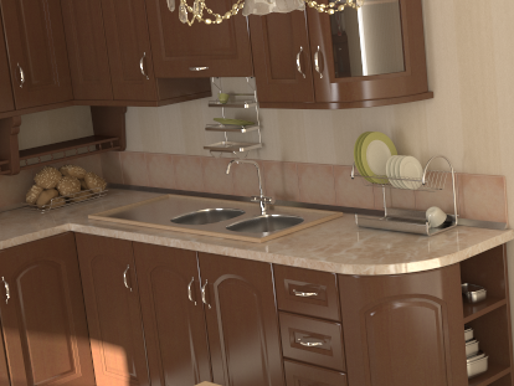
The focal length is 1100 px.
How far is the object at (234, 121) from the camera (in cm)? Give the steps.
Edges: (213, 120), (253, 123)
True size ≈ 16.9 cm
Size in the image = √((253 − 213)² + (123 − 120)²) = 40 px
Depth = focal length × true size / size in the image = 1100 × 16.9 / 40 = 464.8 cm
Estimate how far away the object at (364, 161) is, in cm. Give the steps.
Edges: (370, 131), (367, 179)
True size ≈ 17.7 cm
Size in the image = √((370 − 367)² + (179 − 131)²) = 48 px
Depth = focal length × true size / size in the image = 1100 × 17.7 / 48 = 405.6 cm
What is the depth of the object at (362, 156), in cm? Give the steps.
Edges: (369, 131), (367, 180)
True size ≈ 17.7 cm
Size in the image = √((369 − 367)² + (180 − 131)²) = 49 px
Depth = focal length × true size / size in the image = 1100 × 17.7 / 49 = 397.3 cm
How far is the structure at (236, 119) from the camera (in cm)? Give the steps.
Edges: (232, 77), (232, 162)
True size ≈ 35.6 cm
Size in the image = 162 − 77 = 85 px
Depth = focal length × true size / size in the image = 1100 × 35.6 / 85 = 460.7 cm
